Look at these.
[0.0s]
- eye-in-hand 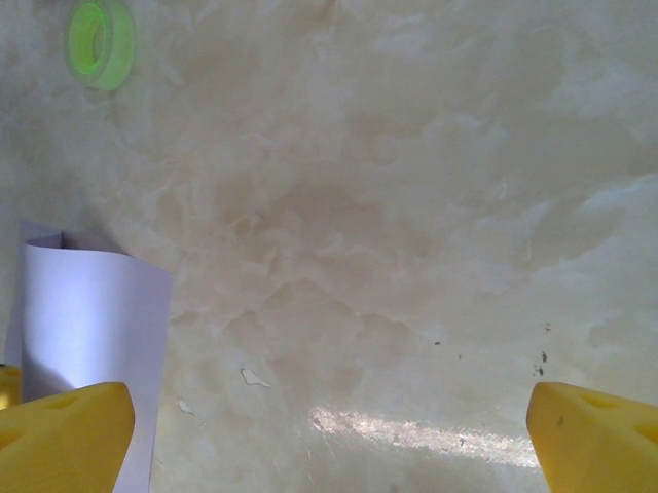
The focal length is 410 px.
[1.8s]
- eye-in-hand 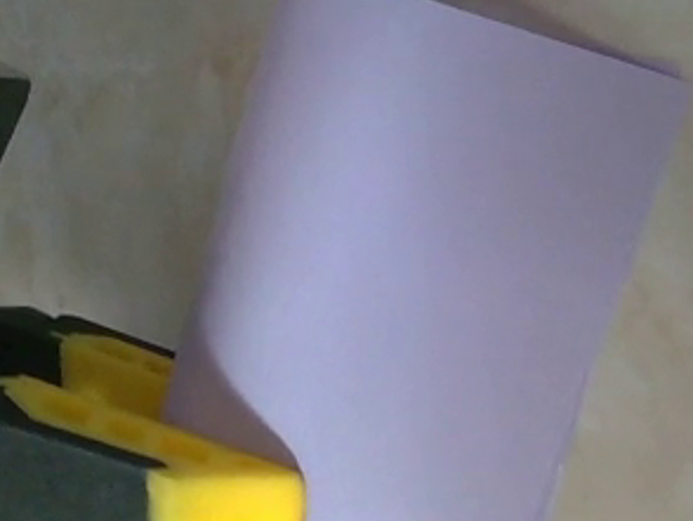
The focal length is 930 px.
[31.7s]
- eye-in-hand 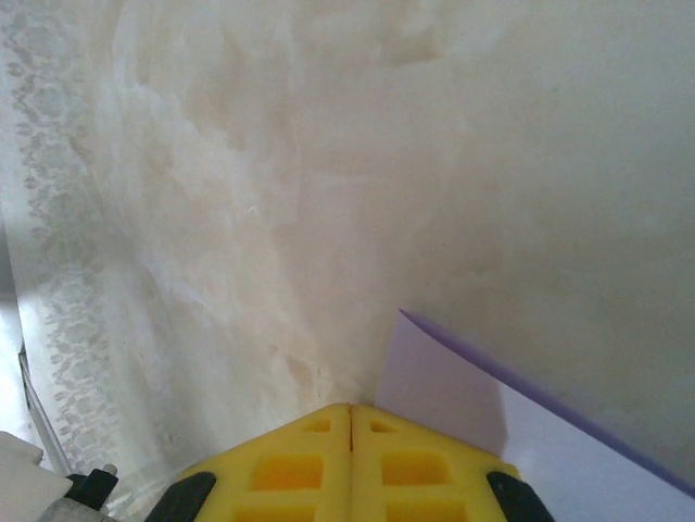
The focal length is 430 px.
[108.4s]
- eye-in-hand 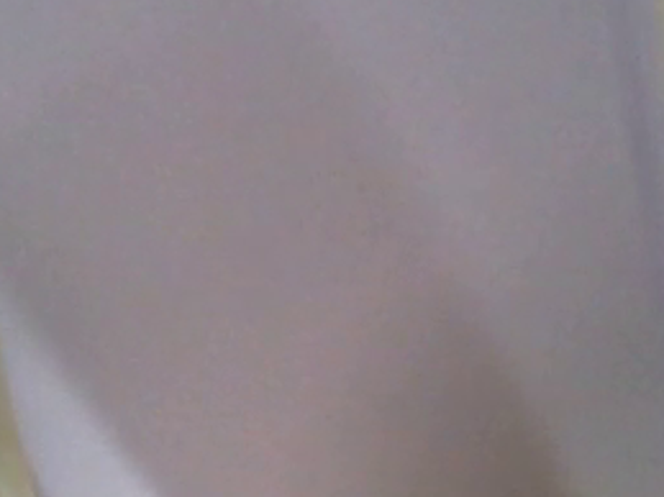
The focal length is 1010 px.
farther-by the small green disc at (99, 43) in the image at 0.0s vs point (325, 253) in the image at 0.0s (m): 0.056
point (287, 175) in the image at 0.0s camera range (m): 0.164
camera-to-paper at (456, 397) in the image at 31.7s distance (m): 0.075
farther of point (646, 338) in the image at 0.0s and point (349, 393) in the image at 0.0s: point (349, 393) in the image at 0.0s
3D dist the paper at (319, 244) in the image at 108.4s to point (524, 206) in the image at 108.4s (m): 0.021
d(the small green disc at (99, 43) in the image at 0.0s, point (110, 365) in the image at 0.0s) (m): 0.177
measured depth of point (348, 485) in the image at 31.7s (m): 0.060
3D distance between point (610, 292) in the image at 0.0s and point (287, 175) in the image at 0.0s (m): 0.117
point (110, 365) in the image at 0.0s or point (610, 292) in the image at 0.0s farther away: point (110, 365) in the image at 0.0s
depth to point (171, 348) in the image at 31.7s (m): 0.167
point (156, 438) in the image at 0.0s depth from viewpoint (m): 0.221
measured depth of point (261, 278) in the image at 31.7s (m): 0.113
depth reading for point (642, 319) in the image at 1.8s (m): 0.163
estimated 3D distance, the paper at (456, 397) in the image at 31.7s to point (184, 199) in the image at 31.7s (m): 0.104
